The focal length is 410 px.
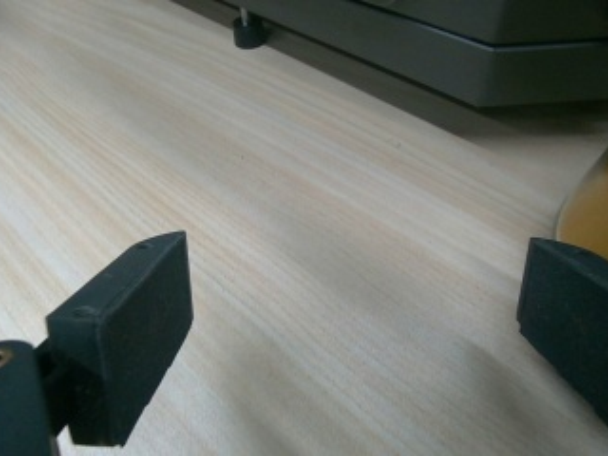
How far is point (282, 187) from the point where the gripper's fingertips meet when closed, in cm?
2.7

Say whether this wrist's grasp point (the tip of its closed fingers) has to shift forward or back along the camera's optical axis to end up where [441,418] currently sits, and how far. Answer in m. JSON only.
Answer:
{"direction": "back", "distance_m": 0.035}

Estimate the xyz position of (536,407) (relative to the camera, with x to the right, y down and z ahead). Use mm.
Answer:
(44, 34, 76)

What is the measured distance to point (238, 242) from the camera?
0.108 metres

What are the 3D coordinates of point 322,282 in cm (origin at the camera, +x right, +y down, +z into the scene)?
(0.4, 1.3, 9.9)

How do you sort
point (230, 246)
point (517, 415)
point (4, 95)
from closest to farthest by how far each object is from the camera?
point (517, 415) < point (230, 246) < point (4, 95)

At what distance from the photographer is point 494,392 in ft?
0.257

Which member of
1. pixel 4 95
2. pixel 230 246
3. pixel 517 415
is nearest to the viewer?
pixel 517 415

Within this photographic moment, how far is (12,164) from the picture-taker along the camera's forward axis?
0.439 feet

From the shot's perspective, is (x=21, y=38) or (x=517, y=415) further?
(x=21, y=38)

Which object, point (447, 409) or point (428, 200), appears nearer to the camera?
point (447, 409)

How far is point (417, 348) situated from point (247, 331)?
0.037 metres

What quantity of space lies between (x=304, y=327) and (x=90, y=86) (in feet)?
0.429

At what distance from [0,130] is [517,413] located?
0.176 meters

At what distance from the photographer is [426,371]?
3.27 inches

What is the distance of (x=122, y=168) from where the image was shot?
0.128 metres

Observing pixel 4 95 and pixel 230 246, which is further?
pixel 4 95

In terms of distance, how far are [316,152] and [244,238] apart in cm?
3.7

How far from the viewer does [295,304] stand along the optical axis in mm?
95

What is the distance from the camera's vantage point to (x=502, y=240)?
10.1 cm

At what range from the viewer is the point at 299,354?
0.087m

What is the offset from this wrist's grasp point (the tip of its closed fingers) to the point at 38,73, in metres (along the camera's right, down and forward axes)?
(-0.119, -0.069, 0.056)

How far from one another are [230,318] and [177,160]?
5.8 cm

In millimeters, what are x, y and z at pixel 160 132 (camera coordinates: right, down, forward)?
(-48, -32, 138)

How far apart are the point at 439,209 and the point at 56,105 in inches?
5.51

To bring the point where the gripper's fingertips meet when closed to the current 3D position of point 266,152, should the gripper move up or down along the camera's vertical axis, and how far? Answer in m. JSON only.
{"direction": "up", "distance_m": 0.030}

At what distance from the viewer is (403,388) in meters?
0.081
